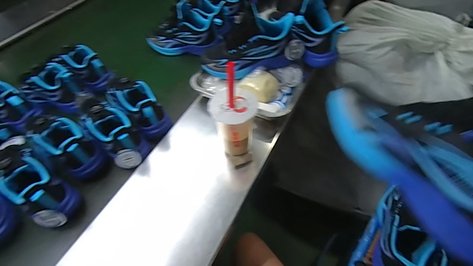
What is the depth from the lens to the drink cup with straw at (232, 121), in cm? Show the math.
Opposite edges: (229, 61), (237, 167)
Actual span across the view ~ 19.7 cm
Span in pixels = sqrt((237 - 229)**2 + (167 - 61)**2) = 106 px
Focal length ~ 250 px
Distance from the camera = focal length * actual span / span in pixels = 250 * 19.7 / 106 = 46.5 cm
